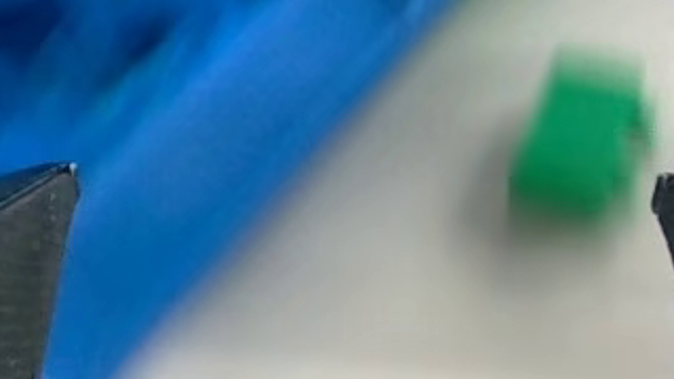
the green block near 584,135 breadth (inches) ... 0.9
